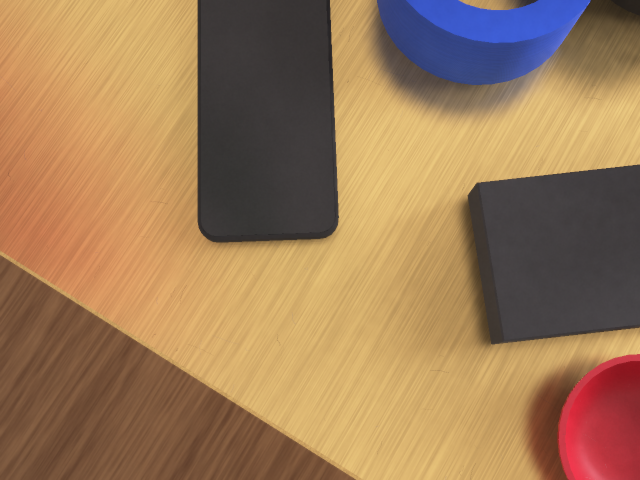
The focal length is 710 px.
nearer the camera? the surface at (320, 294) or the surface at (319, 472) Answer: The surface at (320, 294)
Has the surface at (635, 405) got more than 200 millimeters of space between it and the camera? (Y/N) Answer: Y
What's the camera depth reading for the surface at (222, 5)? Answer: 384 millimeters
Check whether the distance from the camera to the surface at (487, 319) exceeds 230 millimeters. (Y/N) Answer: Y
